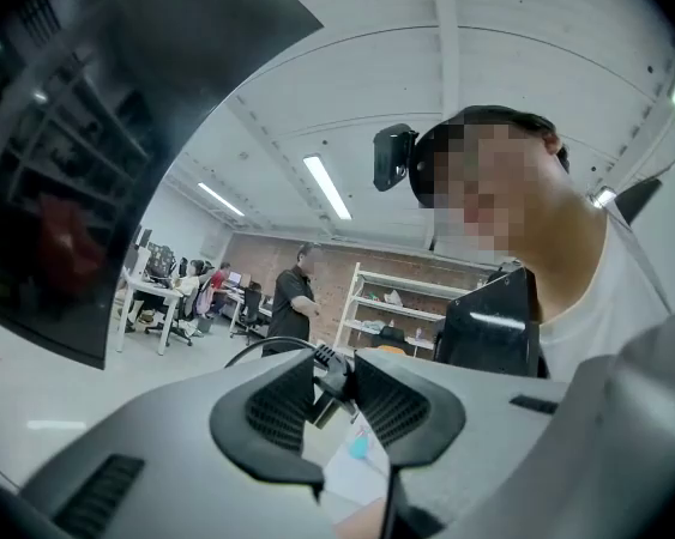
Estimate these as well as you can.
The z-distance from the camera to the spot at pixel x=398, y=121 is 1.3 m.
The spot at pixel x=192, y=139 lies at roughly 2.0 m from the camera.
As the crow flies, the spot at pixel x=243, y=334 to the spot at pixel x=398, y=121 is 4.4 m.
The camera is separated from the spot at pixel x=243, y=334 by 3.5 m.
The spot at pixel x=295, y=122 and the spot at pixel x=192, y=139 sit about 2.0 m from each other.
